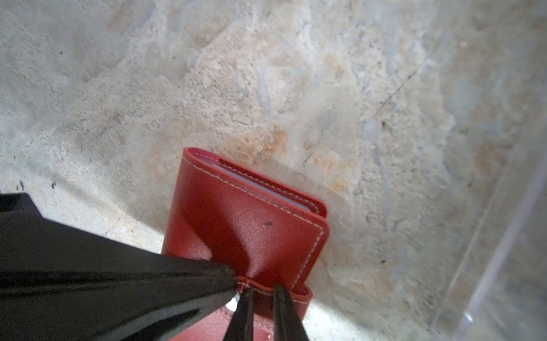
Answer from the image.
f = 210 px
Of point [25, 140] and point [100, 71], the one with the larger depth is point [25, 140].
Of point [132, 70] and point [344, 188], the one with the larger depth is point [132, 70].
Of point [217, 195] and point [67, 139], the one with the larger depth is point [67, 139].
